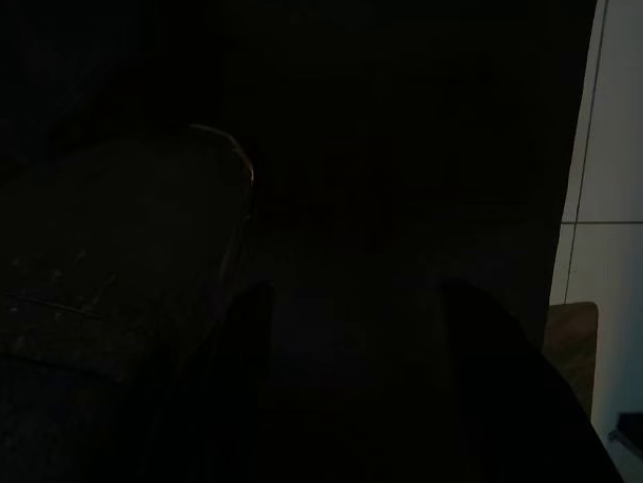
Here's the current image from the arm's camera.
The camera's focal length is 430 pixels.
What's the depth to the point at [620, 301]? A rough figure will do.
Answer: Approx. 100 cm
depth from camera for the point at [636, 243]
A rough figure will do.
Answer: Approx. 98 cm
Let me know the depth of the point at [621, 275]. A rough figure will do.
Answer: Approx. 99 cm
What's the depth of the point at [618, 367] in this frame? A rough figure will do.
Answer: Approx. 102 cm
